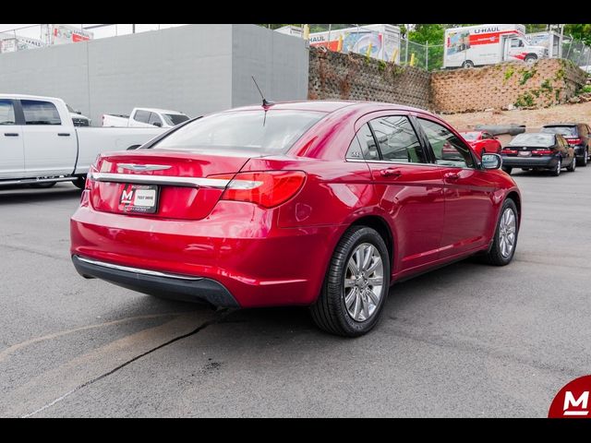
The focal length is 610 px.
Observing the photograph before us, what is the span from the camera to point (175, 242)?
355 centimetres

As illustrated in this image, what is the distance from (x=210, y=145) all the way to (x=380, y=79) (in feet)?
94.1

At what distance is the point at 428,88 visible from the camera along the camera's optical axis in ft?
125

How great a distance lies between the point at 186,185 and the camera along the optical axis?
3.62 metres

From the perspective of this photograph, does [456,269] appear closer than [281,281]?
No

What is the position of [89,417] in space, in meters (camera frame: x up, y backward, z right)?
(-0.95, -2.94, -1.00)

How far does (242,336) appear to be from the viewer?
4.11 m

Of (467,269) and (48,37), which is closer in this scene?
(467,269)

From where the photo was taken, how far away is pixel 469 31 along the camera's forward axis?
1534 inches

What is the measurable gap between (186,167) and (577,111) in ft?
111

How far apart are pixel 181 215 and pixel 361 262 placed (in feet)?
4.12

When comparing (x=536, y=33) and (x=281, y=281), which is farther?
(x=536, y=33)

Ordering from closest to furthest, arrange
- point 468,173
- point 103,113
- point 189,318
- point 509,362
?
point 509,362 → point 189,318 → point 468,173 → point 103,113

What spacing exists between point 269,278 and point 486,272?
3.29 m

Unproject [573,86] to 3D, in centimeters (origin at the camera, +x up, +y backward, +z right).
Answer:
(832, -3734, 1712)

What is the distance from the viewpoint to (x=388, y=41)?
114 ft

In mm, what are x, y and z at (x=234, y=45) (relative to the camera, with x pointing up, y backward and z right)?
(6315, -21797, -2205)

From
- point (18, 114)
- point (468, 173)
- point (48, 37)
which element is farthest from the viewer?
point (48, 37)

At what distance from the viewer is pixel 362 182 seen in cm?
406

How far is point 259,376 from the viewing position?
346cm

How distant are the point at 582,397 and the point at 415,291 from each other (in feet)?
7.10

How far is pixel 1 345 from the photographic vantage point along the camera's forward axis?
3.93m

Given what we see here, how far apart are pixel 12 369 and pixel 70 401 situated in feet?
2.13
